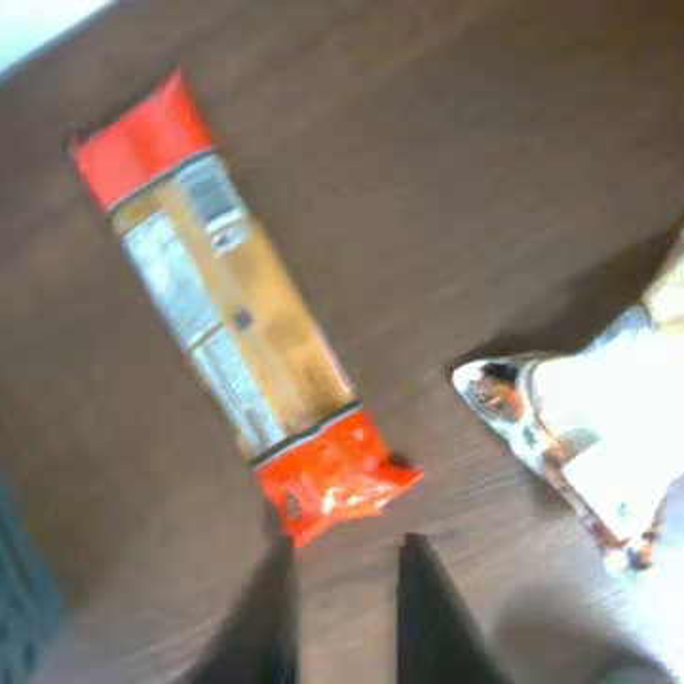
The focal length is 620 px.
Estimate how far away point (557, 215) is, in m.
0.383
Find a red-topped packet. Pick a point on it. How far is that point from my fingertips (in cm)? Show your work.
Where the fingertips would meet: at (356, 566), depth ≈ 9.5 cm
Red-topped packet: at (187, 228), depth ≈ 37.4 cm
Ahead = object depth - fingertip depth = 37.4 - 9.5 = 27.9 cm
Right of the fingertips ≈ -10.3 cm
Down from the fingertips ≈ -10.2 cm
Straight-line distance = √(ahead² + right² + down²) = √(27.9² + (-10.3)² + (-10.2)²) = 31.4 cm
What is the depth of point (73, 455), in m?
0.411
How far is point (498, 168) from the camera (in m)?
0.388
